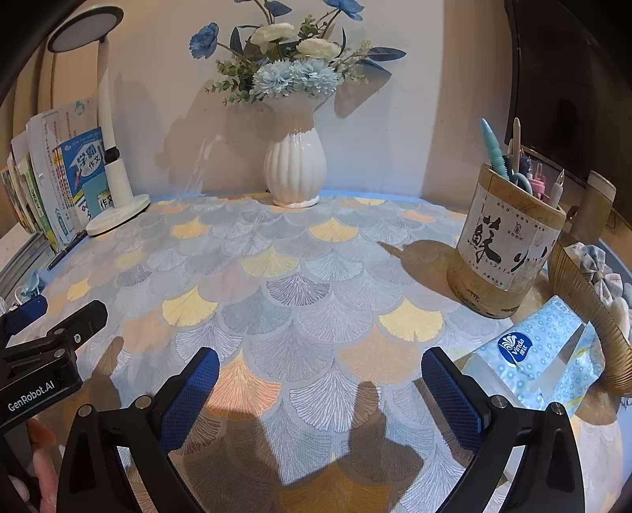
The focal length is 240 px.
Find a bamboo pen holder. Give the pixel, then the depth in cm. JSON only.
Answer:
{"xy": [510, 244], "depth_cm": 14.6}

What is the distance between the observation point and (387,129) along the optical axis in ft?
1.116

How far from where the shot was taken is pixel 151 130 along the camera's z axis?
32.8 centimetres

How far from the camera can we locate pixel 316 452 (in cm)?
11.2

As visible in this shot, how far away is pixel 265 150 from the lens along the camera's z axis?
1.231 feet

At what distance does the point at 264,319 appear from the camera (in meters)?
0.184

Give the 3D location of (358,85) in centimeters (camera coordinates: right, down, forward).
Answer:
(6.3, -31.1, 29.4)

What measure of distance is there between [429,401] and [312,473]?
86 mm

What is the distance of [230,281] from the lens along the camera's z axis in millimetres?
216

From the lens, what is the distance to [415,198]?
1.354 feet

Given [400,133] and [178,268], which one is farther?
[400,133]

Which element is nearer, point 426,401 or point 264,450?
point 264,450

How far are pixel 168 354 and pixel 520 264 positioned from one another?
0.286m

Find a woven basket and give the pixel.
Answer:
(581, 292)

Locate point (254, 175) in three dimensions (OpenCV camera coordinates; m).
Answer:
(-0.118, -0.190, 0.406)

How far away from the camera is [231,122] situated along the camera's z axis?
339 millimetres

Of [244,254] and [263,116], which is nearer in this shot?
[244,254]

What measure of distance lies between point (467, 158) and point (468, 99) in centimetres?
11.9

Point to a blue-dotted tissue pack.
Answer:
[537,355]

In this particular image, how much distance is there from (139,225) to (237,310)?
27.5cm
